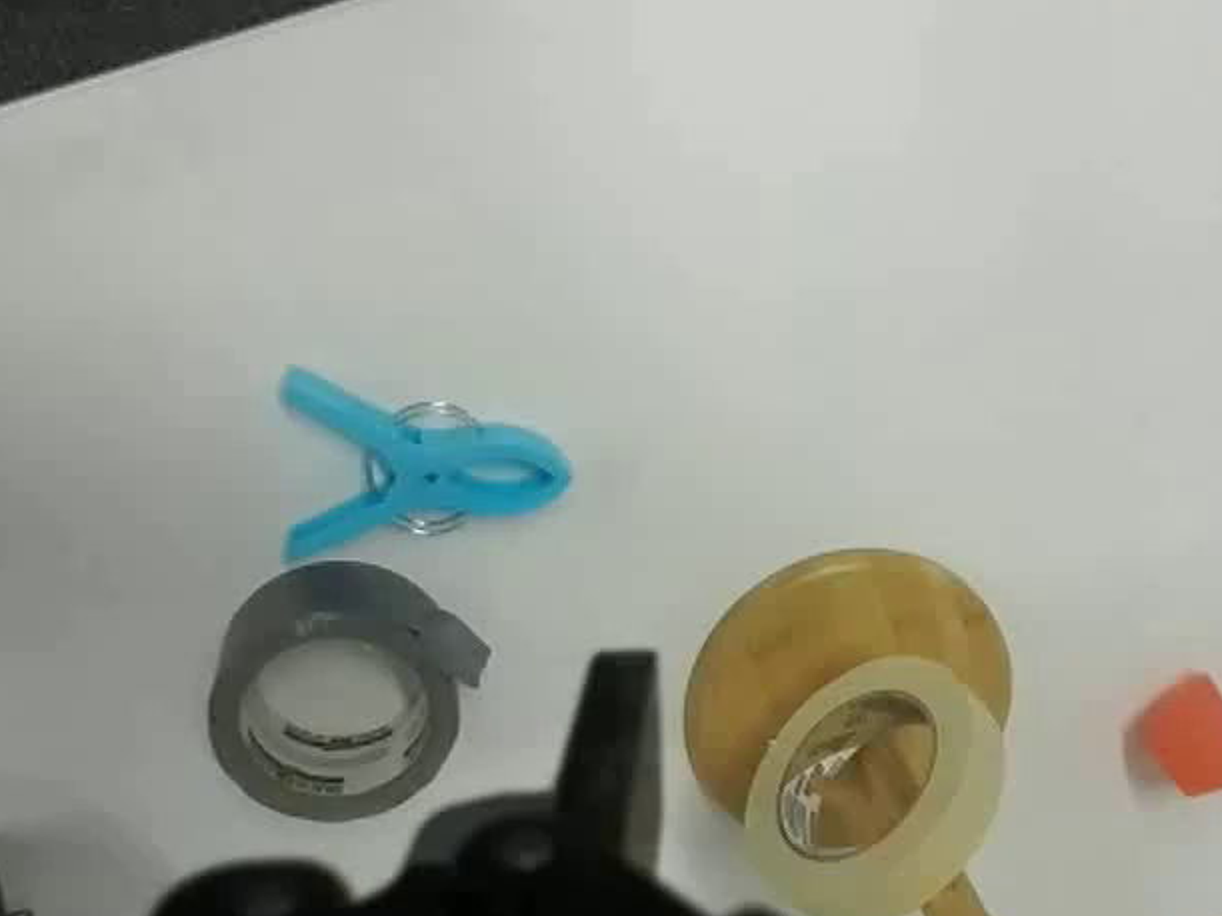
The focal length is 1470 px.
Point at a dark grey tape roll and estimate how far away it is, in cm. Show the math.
Pixel: (321, 775)
Opposite edges: (288, 812), (388, 570)
Size in pixels = √((388 − 288)² + (812 − 570)²) = 262 px
Actual size ≈ 11.4 cm
Depth = focal length × actual size ÷ size in pixels = 1470 × 11.4 ÷ 262 = 64.0 cm
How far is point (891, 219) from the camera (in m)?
0.638
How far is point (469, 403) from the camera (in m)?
0.630
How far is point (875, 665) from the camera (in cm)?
65.5
